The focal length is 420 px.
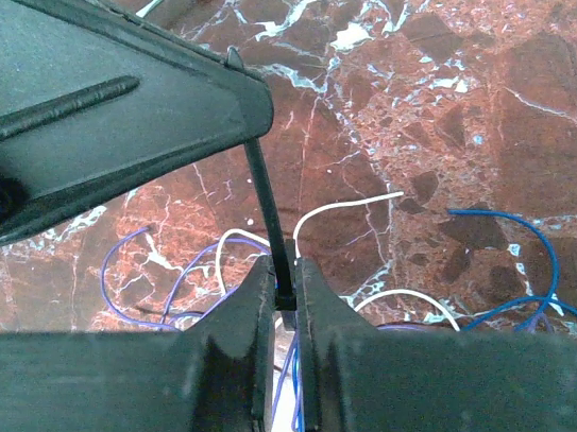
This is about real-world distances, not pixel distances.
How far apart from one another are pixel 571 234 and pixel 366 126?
11.4 cm

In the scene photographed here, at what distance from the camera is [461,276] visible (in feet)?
0.68

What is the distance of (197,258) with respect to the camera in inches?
10.01

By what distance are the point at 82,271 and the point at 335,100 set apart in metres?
0.20

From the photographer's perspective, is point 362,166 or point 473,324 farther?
point 362,166

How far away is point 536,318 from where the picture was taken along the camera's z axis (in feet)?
0.63

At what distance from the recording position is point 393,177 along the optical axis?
0.22 m

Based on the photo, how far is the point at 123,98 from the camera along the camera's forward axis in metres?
0.10

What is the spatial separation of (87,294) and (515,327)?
25.5 centimetres

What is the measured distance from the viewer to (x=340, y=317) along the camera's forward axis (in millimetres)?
91

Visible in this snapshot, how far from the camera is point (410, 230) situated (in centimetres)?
21.7

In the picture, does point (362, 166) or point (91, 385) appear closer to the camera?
point (91, 385)

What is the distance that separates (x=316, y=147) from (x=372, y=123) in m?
0.03

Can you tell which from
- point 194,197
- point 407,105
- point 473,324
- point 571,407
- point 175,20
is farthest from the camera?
point 175,20

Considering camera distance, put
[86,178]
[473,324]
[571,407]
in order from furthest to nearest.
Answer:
[473,324]
[86,178]
[571,407]

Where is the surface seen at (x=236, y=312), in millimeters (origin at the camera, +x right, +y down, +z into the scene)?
(-12, 22, 95)

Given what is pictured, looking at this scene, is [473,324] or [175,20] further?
[175,20]

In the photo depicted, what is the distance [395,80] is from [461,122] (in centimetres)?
4.3

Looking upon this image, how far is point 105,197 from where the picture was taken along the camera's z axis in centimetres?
10.6

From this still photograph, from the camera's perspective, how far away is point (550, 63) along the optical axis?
206 mm

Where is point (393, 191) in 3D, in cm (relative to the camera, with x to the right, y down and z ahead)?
(5.6, -1.3, 22.2)

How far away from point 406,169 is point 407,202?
0.058 ft

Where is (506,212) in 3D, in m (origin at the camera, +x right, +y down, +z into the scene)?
(0.107, -0.002, 0.203)
